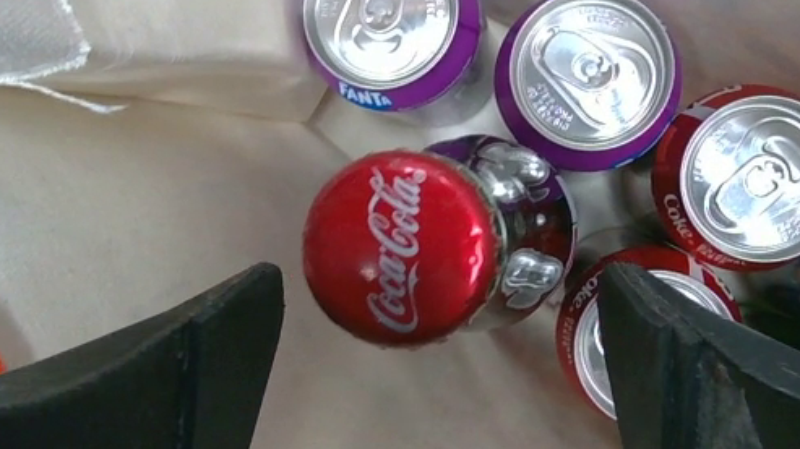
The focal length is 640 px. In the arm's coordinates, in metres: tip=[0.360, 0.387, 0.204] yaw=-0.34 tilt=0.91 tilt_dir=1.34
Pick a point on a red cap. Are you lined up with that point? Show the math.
Red cap: pixel (401, 243)
Where the gripper would land if it went straight down: (442, 273)
Gap right in the image ≈ 0.005 m (measured parallel to the ground, though from here the point appears left of the landing spot)
Gap up in the image ≈ 0.010 m
Image right, in the arm's axes = (cos(yaw), sin(yaw)) = (cos(-0.34), sin(-0.34)) = (0.943, -0.333)
Image up, in the arm's axes = (-sin(yaw), cos(yaw)) = (0.333, 0.943)
Move = gap right × image right + gap up × image up = 0.005 × (0.943, -0.333) + 0.010 × (0.333, 0.943) = (0.008, 0.008) m
Target = tip + move = (0.360, 0.387) + (0.008, 0.008) = (0.368, 0.395) m
Length of the move = √(0.008² + 0.008²) = 0.011 m
Lined up (within 0.02 m)? 0.011 < 0.02, so yes
